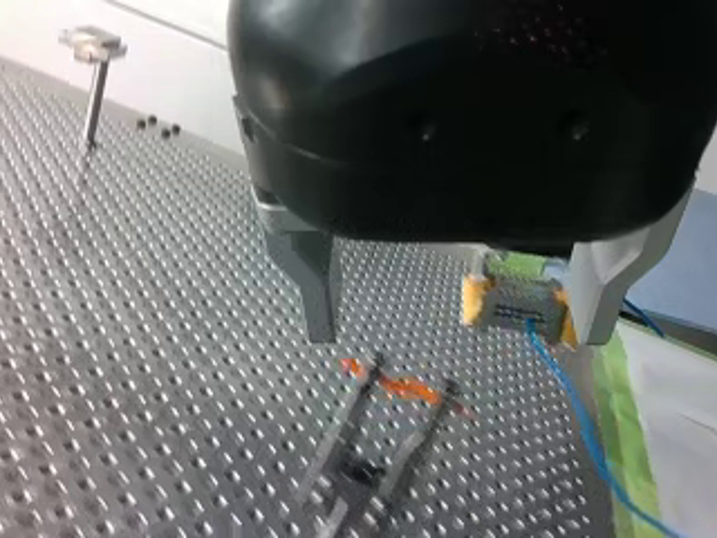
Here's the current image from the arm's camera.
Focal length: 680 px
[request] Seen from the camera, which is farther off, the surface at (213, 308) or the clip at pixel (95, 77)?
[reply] The clip at pixel (95, 77) sits farther back.
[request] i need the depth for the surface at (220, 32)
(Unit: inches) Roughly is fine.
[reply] Close to 51 in.
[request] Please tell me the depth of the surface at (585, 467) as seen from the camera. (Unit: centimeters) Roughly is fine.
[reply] That's 50 cm.
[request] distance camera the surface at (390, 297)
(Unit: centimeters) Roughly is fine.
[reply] I'd say 64 cm.
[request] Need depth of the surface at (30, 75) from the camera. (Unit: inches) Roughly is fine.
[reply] Looks like 33 in.
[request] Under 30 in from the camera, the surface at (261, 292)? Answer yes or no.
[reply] yes
